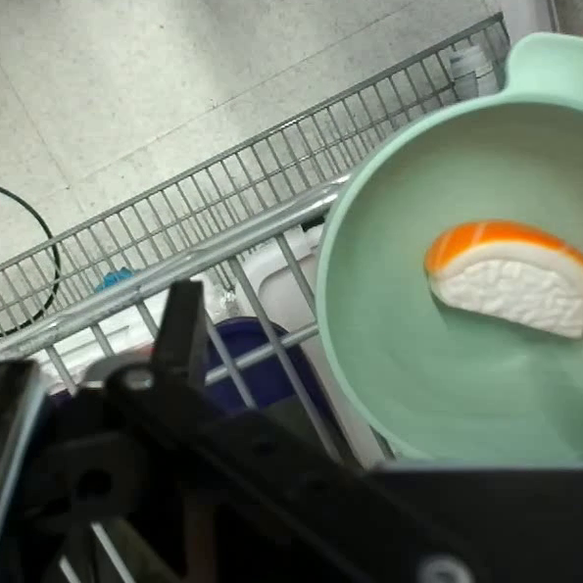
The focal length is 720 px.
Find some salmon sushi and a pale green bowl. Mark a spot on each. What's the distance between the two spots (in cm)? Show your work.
Salmon sushi: pixel (514, 287), depth: about 24.0 cm
Pale green bowl: pixel (402, 376), depth: about 25.0 cm
Gap across the image: about 4.8 cm
Depth gap = 25.0 - 24.0 = 1.0 cm
Total distance = sqrt(gap across the image^2 + depth gap^2) = sqrt(4.8^2 + 1.0^2) = 4.9 cm
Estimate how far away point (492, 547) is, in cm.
8.3
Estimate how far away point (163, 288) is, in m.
0.278
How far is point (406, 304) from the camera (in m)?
0.253
